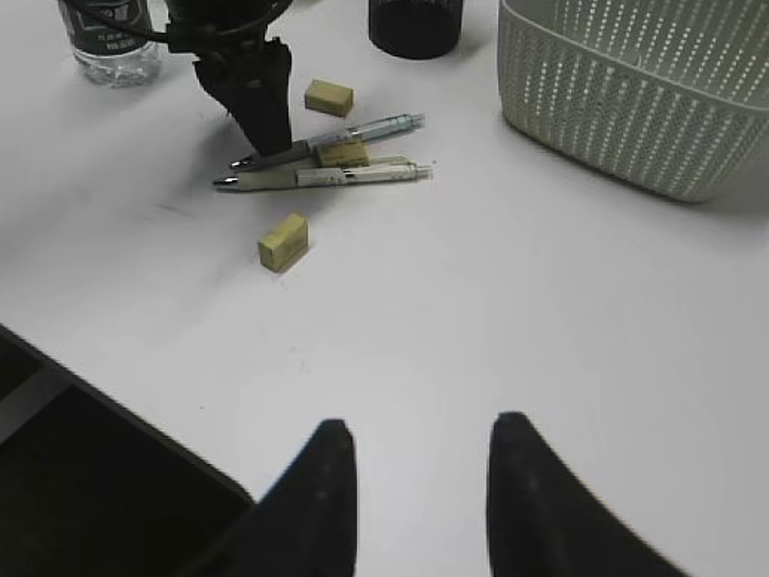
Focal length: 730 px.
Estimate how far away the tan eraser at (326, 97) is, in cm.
54.4
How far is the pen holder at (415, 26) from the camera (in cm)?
58.6
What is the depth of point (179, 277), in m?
0.437
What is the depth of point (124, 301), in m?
0.423
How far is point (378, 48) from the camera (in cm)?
59.8
